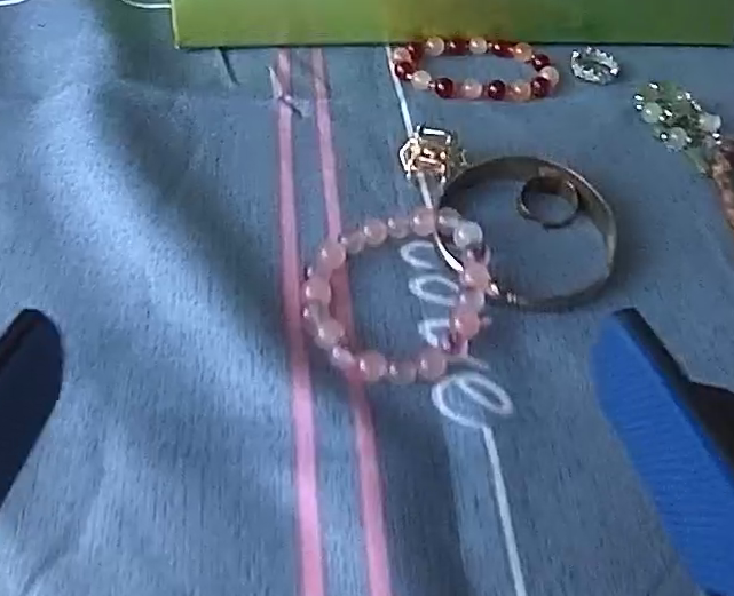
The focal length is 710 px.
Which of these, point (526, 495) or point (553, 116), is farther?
point (553, 116)

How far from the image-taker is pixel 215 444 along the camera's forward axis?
0.17m

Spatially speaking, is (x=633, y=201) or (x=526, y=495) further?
(x=633, y=201)

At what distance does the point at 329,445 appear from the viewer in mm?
167

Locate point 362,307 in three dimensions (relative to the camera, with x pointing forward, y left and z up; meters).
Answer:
(0.197, 0.001, -0.003)

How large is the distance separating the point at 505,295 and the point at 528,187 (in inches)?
1.91

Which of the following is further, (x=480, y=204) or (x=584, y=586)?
(x=480, y=204)

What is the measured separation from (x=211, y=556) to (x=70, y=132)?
160mm

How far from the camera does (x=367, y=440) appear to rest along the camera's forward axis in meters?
0.17

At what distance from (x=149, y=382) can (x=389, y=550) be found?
0.07 metres

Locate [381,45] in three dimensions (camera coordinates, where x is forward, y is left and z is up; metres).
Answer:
(0.288, -0.007, 0.108)

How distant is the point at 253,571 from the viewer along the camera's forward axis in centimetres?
14.6

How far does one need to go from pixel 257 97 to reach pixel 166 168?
0.05m

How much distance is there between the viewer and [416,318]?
0.20 meters

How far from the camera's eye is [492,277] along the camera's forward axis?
0.660 ft

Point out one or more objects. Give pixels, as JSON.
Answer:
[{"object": "pink bead bracelet", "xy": [397, 299]}, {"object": "metal bangle", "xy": [544, 230]}, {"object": "red bead bracelet", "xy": [478, 66]}, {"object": "small ring", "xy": [596, 66]}]

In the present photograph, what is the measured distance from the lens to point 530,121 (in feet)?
0.84

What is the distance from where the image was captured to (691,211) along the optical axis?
0.23 m
